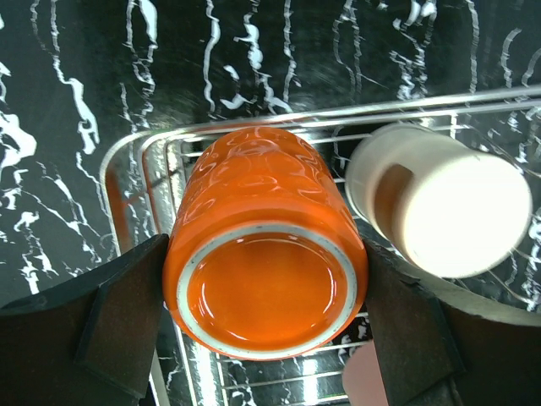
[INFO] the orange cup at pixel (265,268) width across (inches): 2.9
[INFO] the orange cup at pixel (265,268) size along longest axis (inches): 4.1
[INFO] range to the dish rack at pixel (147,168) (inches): 9.9
